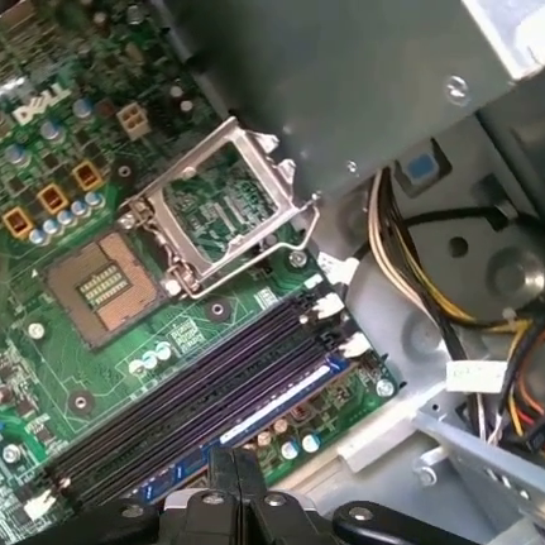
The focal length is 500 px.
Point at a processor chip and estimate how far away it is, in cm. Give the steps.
Position in the image: (100, 283)
Edge pixels: (78, 251), (130, 325)
Size in the image = √((130 - 78)² + (325 - 251)²) = 90 px
Physical size ≈ 4.0 cm
Distance from the camera = focal length × physical size / size in the image = 500 × 4.0 / 90 = 22.2 cm
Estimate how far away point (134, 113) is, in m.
0.215
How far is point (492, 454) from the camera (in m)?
0.175
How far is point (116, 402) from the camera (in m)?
0.226
